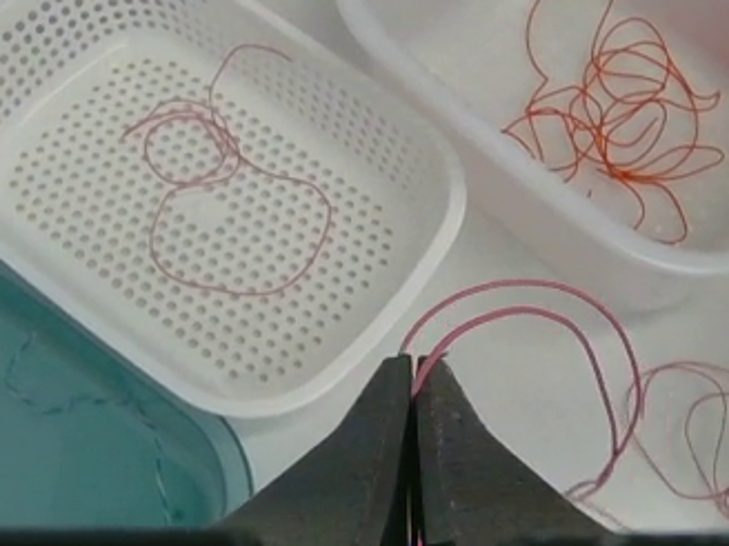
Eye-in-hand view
### From the camera, how far is the point at (576,380) in centimetres?
59.9 cm

### From the camera, how far is the point at (316,429) in centimetres?
58.9 cm

### From the camera, how far is the point at (298,267) in centimetres?
62.9 cm

### From the camera, how far is the point at (274,92) in centimetres?
66.4 cm

### From the camera, how far is the point at (190,263) in centimetres?
63.1 cm

### From the camera, how far is the point at (690,524) in centimetres?
56.1 cm

### how far is the point at (298,267) from the point at (316,429) in real life
Report lengths in centimetres.
11.7 cm

### How far away does the point at (192,138) sit from the point where this was shot in centimetres?
66.9 cm

